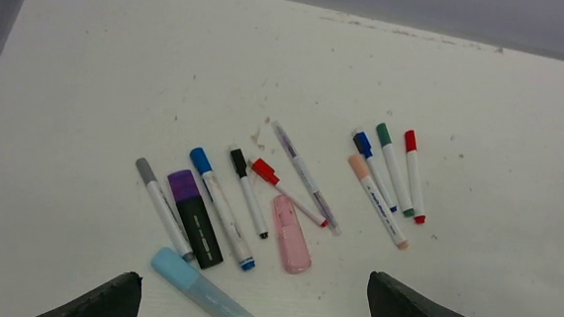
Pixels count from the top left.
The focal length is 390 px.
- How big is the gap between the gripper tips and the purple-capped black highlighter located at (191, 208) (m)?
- About 0.258 meters.
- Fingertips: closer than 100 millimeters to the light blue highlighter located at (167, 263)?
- no
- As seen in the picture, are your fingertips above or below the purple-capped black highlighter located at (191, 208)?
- The fingertips appear below the purple-capped black highlighter located at (191, 208) in the picture.
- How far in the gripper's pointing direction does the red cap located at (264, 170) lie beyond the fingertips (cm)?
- 23.8 centimeters in the pointing direction.
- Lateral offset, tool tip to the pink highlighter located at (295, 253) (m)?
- Roughly 0.025 meters to the right for the pink highlighter located at (295, 253).
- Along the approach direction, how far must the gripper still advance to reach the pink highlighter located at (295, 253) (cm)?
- 15.6 centimeters more.
